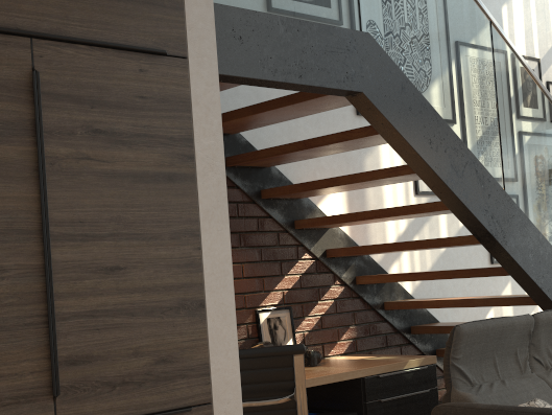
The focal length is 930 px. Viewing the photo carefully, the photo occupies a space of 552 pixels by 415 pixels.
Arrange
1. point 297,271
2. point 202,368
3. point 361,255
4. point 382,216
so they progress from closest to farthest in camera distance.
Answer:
point 202,368 → point 382,216 → point 297,271 → point 361,255

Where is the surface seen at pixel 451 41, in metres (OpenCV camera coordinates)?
(0.85, -0.80, 4.60)

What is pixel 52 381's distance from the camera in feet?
8.52

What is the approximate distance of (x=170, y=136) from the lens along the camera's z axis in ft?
9.92

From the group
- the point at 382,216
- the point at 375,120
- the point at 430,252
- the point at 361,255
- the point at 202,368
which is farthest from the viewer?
the point at 430,252

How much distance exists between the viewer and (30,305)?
2.59 m

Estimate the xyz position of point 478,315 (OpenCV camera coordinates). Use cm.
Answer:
(142, 76, 660)

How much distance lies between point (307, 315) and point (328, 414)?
78 cm

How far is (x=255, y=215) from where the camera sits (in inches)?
203

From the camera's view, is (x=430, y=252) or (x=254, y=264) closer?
(x=254, y=264)

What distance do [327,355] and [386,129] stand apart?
1.78 metres

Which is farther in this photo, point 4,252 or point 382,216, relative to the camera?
point 382,216

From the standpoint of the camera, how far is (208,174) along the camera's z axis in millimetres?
3121

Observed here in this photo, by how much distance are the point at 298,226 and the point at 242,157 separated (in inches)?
24.8

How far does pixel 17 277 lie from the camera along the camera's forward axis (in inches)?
101

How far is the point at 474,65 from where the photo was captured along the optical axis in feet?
15.5

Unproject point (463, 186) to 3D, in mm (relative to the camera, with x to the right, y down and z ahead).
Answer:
(887, -96, 4474)

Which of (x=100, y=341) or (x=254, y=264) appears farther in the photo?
(x=254, y=264)

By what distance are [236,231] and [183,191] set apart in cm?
202

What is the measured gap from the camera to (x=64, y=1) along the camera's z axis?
2.78 meters

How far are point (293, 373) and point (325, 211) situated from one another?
2166mm

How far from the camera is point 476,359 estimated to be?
422 cm

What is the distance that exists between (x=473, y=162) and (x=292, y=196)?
1068 millimetres
